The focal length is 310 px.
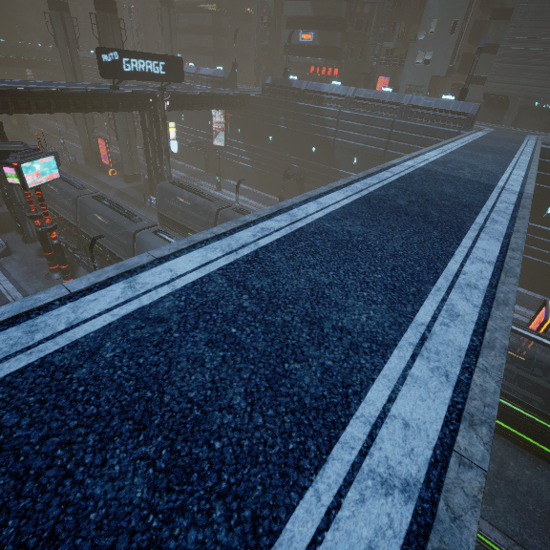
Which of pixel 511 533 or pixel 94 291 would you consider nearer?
pixel 94 291

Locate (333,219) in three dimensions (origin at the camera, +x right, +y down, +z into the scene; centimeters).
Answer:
(134, -127, 690)

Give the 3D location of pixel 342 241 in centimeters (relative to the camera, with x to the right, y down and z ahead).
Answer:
(134, -67, 602)

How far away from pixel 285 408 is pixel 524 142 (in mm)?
29103

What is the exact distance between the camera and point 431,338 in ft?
12.9

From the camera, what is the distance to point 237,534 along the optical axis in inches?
84.6

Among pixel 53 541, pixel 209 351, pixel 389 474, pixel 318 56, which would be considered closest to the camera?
pixel 53 541

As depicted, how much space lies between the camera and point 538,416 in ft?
49.6

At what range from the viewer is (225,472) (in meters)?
2.46

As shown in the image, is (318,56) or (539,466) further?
(318,56)

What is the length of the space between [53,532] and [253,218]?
17.6 ft

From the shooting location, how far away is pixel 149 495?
2293 millimetres

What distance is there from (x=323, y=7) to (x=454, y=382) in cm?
4923

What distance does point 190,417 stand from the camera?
2.80 metres

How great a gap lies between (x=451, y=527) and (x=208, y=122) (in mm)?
50220

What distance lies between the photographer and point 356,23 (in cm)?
3889

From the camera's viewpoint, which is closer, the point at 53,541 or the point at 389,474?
the point at 53,541

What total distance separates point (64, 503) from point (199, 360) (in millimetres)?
1475

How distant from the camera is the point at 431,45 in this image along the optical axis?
115 feet

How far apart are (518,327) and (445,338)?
15195mm

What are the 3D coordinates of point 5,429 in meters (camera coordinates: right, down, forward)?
(-2.23, 1.27, 2.58)

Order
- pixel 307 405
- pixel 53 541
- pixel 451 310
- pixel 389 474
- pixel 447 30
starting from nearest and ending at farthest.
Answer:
pixel 53 541
pixel 389 474
pixel 307 405
pixel 451 310
pixel 447 30

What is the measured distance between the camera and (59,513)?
216 centimetres
